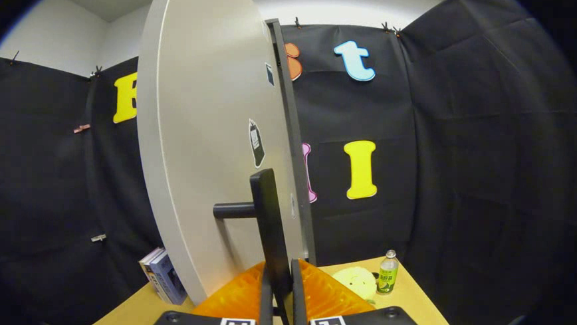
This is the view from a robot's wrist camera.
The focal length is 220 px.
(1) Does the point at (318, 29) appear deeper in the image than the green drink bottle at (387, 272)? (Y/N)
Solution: Y.
